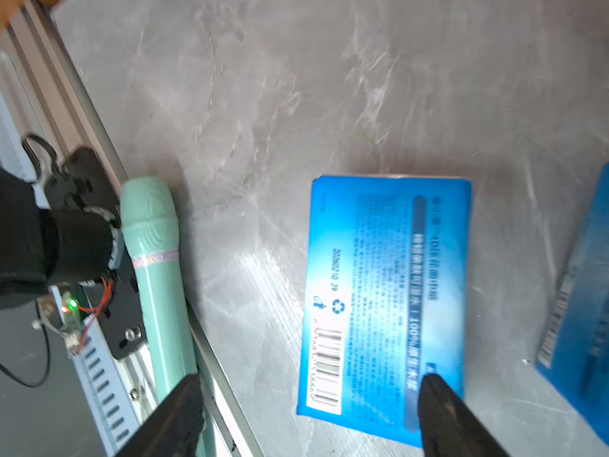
Input: Approach-axis distance from fingertips to the blue tissue pack @ (x=385, y=288), please.
A: 0.8 cm
B: 3.6 cm
C: 7.8 cm
D: 1.7 cm
Output: C
Input: Which way is the blue tissue pack @ (x=385, y=288) from the fingertips, left or right, and how far?
A: 3.8 cm to the left
B: 3.8 cm to the right
Output: B
